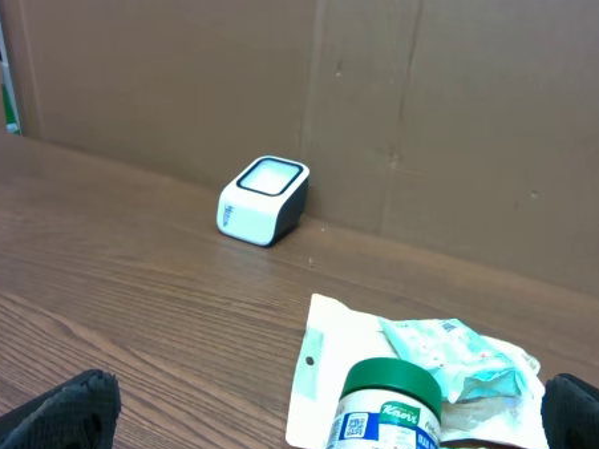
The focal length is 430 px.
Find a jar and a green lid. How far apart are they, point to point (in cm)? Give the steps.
Jar: pixel (385, 429), depth ≈ 23.6 cm
Green lid: pixel (379, 372), depth ≈ 26.7 cm
Gap in the image plane ≈ 2.2 cm
Depth gap = 26.7 - 23.6 = 3.1 cm
Total distance = √(gap in the image plane² + depth gap²) = √(2.2² + 3.1²) = 3.8 cm
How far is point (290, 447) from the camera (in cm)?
30.0
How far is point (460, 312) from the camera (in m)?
0.49
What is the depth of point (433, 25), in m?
0.53
